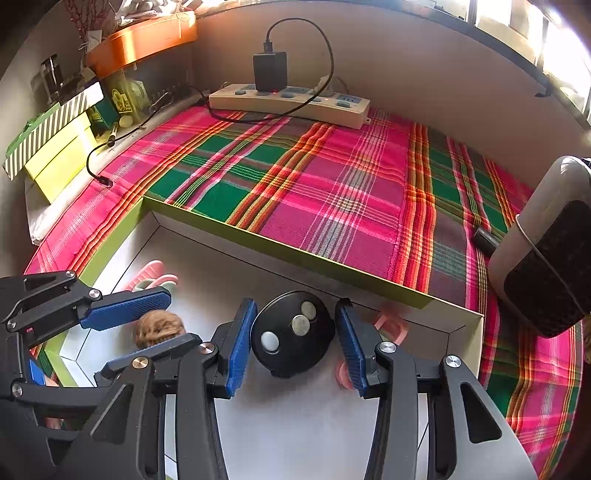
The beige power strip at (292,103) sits 10.6 inches from the camera.
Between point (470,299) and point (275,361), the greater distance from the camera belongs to point (470,299).
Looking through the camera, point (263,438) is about 3.5 inches away.
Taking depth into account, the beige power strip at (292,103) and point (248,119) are 2.6 inches apart.
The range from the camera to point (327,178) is 8.0 inches.
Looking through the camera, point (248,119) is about 11.3 inches away.
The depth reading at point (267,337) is 4.1 inches.
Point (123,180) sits 8.5 inches from the camera.
